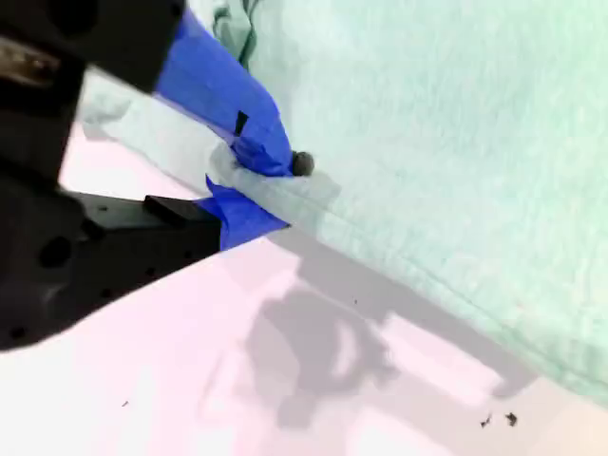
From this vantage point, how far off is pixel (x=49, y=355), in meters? 0.236 meters
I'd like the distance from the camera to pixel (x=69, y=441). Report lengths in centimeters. 21.0 centimeters
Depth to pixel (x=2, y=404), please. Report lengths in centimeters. 24.4 centimeters
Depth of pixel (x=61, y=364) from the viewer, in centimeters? 22.9 centimeters
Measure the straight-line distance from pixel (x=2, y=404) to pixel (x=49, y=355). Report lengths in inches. 1.9 inches
